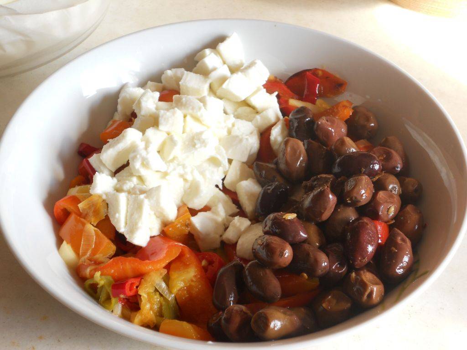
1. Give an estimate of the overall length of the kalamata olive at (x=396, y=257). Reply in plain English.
The longest measurement of the kalamata olive at (x=396, y=257) is around 2.3 centimeters.
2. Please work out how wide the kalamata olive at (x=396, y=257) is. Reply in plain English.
The span of the kalamata olive at (x=396, y=257) from edge to edge is 1.4 centimeters.
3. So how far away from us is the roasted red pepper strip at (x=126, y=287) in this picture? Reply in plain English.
The estimated depth of the roasted red pepper strip at (x=126, y=287) from the camera is 29.7 centimeters.
